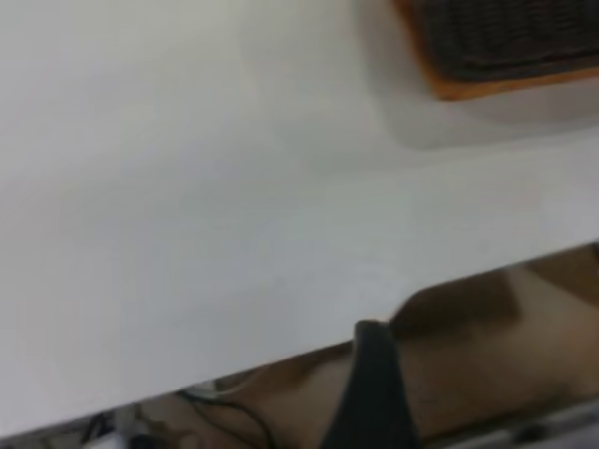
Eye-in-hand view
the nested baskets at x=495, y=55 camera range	414 mm.
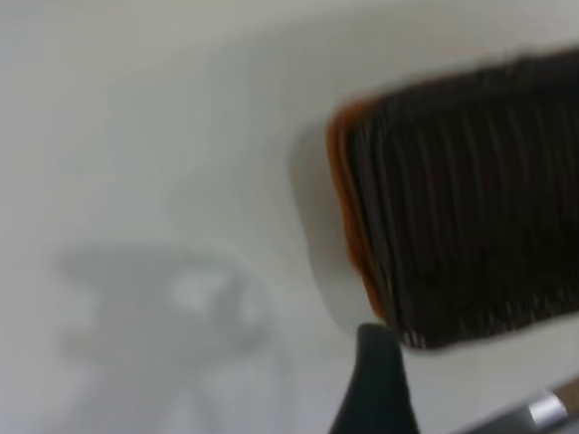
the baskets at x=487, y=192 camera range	494 mm.
